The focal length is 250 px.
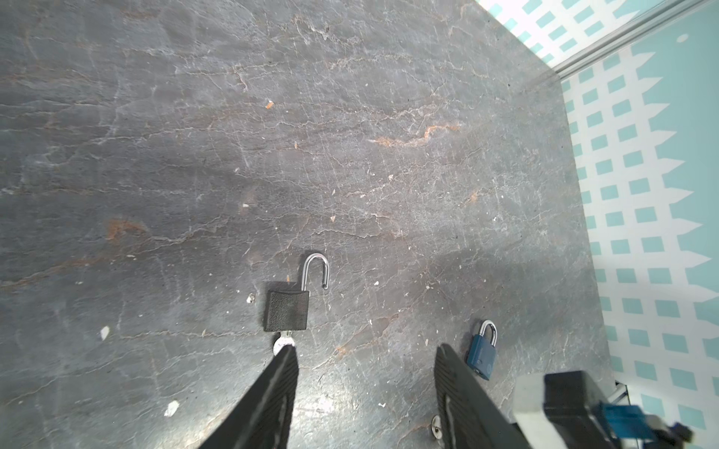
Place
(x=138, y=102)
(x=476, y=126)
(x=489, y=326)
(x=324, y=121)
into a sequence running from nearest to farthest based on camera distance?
(x=138, y=102) < (x=324, y=121) < (x=489, y=326) < (x=476, y=126)

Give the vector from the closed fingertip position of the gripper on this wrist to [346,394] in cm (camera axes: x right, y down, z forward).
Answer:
(-1.5, 9.5, 12.6)

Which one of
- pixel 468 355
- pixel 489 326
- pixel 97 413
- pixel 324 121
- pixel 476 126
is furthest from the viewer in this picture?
pixel 476 126

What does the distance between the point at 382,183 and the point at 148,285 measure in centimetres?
21.4

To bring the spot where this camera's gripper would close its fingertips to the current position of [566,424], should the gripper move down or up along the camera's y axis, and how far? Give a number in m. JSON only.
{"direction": "down", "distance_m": 0.061}

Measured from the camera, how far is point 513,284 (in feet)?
1.267

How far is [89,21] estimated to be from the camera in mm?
170

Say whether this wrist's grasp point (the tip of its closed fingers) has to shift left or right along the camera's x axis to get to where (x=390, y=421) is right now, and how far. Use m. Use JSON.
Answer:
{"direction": "right", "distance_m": 0.025}

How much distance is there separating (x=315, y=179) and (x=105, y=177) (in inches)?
5.65

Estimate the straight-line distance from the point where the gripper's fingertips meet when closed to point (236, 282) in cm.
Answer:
13.6

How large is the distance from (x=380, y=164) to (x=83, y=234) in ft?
0.788

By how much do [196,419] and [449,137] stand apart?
38.5 centimetres

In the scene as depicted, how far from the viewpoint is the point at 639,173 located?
1.827 ft

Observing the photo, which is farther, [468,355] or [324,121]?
[468,355]

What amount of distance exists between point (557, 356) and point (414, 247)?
346 mm

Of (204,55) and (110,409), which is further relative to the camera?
(204,55)

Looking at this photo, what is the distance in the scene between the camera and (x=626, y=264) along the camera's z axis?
0.559 meters

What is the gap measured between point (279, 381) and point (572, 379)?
0.185 meters

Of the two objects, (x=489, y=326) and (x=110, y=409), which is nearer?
(x=110, y=409)

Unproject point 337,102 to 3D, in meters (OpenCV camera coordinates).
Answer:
(-0.028, -0.114, 0.268)

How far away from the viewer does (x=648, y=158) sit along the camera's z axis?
0.545 metres

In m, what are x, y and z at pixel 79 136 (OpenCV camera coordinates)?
(-0.180, -0.048, 0.158)

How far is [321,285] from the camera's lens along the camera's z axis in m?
0.225

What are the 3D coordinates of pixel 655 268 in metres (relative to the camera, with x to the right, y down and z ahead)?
(0.607, 0.102, 0.522)

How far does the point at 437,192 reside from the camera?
328 mm

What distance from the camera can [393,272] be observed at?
0.269 m

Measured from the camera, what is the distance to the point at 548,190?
20.05 inches
